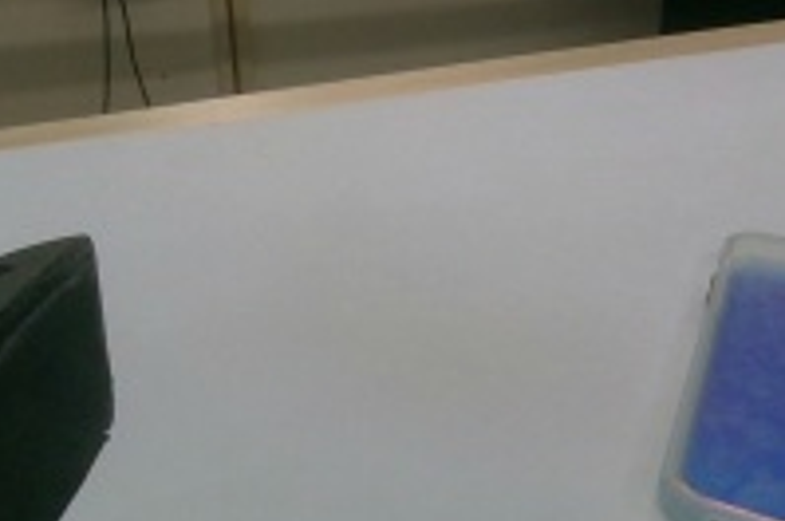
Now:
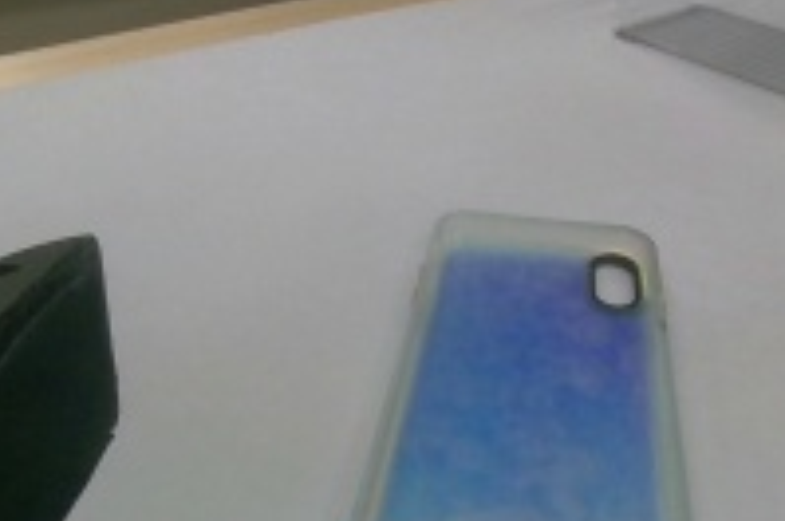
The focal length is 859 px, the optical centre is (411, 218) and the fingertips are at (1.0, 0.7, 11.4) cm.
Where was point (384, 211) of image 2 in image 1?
[658, 232]
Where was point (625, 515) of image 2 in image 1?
out of view
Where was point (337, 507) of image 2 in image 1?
[643, 461]
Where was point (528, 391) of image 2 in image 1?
out of view
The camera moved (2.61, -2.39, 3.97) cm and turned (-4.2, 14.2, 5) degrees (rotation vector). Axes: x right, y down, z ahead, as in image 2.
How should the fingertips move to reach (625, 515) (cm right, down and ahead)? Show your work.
In image 1: out of view, so can't triangulate
Depth by eye ~ 20.2 cm
Right of the camera = (x - centre x) * depth / focal length = (625 - 411) * 20.2 / 859 = 5.0 cm
Down from the camera = (y - centre y) * depth / focal length = (515 - 218) * 20.2 / 859 = 7.0 cm
Offset = (right, down, depth) - fingertips = (5.0, 7.0, 20.2) - (1.0, 0.7, 11.4) = (4.0, 6.3, 8.8) cm
Between the fingers? no
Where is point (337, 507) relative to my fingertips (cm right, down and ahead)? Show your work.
In image 1: (643, 461)
Lens distortion: small
With the camera's turn undone = (643, 461) rotated by (4.2, -14.2, -5) degrees = (439, 376)
Shift in y = 376 - 507 = -131 px
Pixels from centre = 376 - 218 = 158 px
Depth = (focal length * move down - pixels from centre * move ahead) / shift = (859 * (-2.39) - 158 * 3.97) / (-131) = (-2053.01 - 627.26) / (-131) = -2680.27 / (-131) = 20.5 cm
Right of the camera = (x - centre x) * depth / focal length = (337 - 411) * 20.5 / 859 = -1.8 cm
Down from the camera = (y - centre y) * depth / focal length = (507 - 218) * 20.5 / 859 = 6.9 cm
Offset = (right, down, depth) - fingertips = (-1.8, 6.9, 20.5) - (1.0, 0.7, 11.4) = (-2.8, 6.2, 9.1) cm
Between the fingers? no
